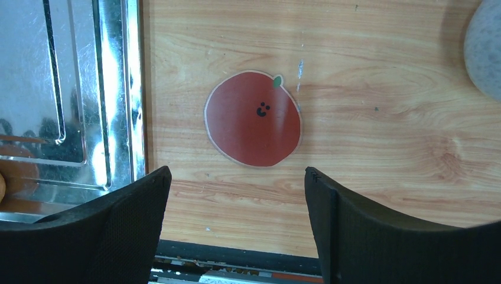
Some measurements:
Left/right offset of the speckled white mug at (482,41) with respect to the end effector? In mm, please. right by 152 mm
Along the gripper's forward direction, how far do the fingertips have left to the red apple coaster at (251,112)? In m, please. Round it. 0.08 m
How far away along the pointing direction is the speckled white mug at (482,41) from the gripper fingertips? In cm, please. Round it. 7 cm
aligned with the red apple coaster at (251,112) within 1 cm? no
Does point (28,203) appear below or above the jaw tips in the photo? below
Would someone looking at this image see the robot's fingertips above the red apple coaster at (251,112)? no
